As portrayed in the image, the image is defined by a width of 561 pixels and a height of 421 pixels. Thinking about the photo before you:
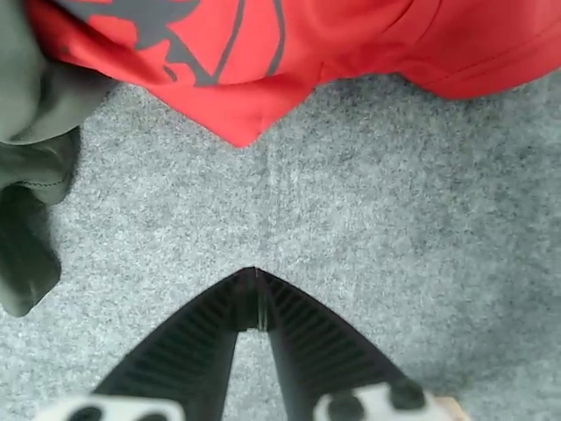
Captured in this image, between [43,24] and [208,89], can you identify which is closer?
[43,24]

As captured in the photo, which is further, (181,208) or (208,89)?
(181,208)

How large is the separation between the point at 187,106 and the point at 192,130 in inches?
1.12

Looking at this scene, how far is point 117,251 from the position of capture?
227 millimetres

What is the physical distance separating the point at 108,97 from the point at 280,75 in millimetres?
91

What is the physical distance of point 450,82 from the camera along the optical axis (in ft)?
0.590

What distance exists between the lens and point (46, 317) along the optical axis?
0.240 m

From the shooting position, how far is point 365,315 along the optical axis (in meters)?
0.233

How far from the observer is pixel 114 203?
0.717ft

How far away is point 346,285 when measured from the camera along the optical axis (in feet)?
0.747

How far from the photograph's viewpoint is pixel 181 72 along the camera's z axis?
6.17 inches

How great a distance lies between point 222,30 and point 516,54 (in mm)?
121

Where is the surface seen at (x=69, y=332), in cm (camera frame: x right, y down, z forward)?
(-12.9, 7.4, 24.3)

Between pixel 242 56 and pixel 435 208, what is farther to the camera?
pixel 435 208

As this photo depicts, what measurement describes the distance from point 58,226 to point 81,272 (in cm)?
3.0

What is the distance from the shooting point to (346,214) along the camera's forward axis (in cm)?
21.6

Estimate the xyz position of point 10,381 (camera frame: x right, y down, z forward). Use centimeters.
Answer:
(-17.3, 10.9, 25.4)
